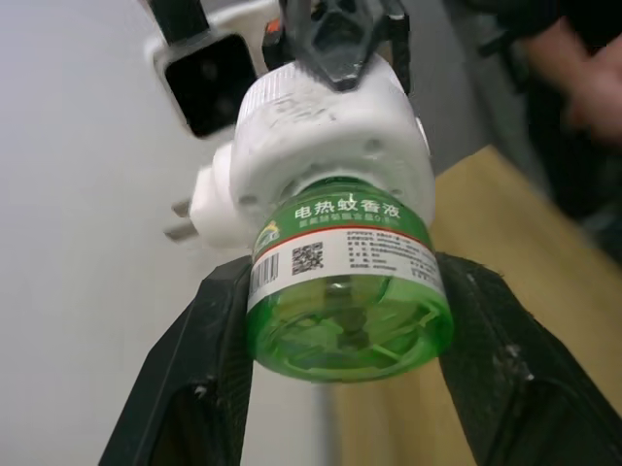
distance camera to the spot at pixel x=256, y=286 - 7cm.
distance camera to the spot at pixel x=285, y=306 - 7cm.
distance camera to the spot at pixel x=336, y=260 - 7cm.
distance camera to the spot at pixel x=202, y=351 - 6cm.
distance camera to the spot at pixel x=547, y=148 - 85cm.
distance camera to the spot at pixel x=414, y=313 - 7cm.
